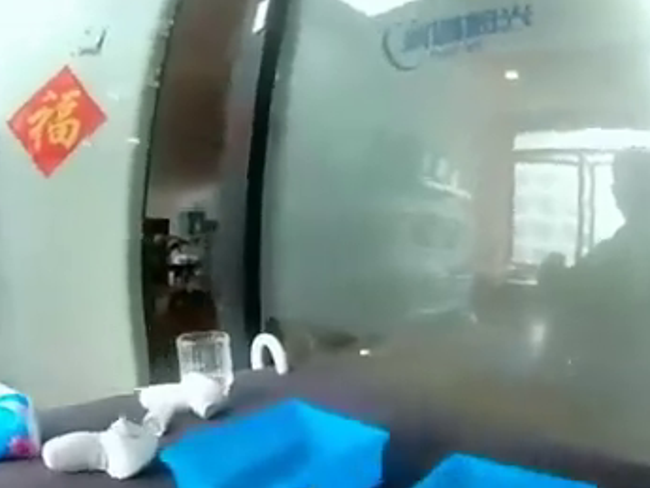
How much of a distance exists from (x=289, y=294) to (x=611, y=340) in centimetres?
53.9

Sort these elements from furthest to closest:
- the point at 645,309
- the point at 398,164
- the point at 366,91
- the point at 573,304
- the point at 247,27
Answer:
1. the point at 247,27
2. the point at 366,91
3. the point at 398,164
4. the point at 573,304
5. the point at 645,309

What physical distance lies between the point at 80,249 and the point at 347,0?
1.295m

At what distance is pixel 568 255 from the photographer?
370mm

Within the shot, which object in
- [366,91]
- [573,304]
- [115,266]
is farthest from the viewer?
[115,266]

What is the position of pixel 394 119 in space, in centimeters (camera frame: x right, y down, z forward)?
(9.3, -18.1, 55.2)

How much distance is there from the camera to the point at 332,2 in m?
0.672

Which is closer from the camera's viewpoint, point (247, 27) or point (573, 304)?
point (573, 304)

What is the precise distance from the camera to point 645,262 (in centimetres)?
30.5

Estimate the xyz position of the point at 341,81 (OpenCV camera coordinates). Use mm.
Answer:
(17, -274, 637)

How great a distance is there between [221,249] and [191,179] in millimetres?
659

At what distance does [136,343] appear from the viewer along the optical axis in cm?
148.7

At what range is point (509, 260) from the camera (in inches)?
16.62

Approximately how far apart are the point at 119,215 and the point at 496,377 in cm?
149.0

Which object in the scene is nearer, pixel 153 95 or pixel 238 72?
pixel 238 72

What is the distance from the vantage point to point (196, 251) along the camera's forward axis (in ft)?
4.821

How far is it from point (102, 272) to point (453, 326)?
4.630 ft

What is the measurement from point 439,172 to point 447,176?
12 mm

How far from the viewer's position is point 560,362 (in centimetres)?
37.1

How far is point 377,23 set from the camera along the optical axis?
585 mm

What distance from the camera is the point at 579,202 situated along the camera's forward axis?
361 mm

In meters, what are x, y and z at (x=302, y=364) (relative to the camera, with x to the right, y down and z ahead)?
(-0.044, 0.214, 0.696)

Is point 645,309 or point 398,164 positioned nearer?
point 645,309
